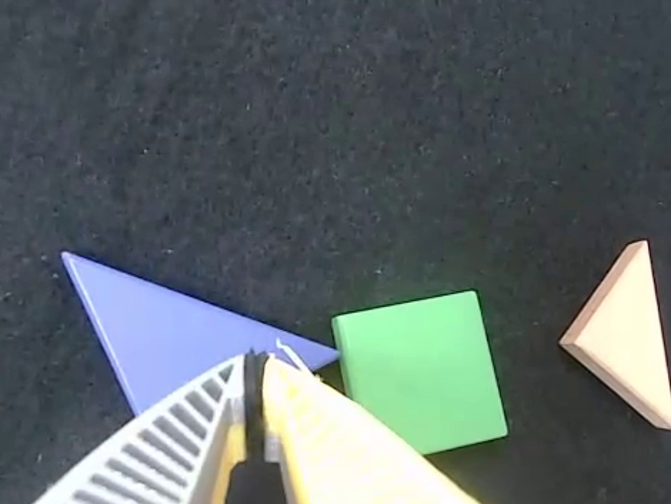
### How far off is the tan triangle near (627, 336) from whoever took this picture, in millimeters? Number only.
167

### farther from camera: the green square near (420, 371) or the point at (381, 446)?
green square near (420, 371)

### Find which of the violet triangle near (154, 327) and the point at (576, 183) lies farther from the camera.
point at (576, 183)

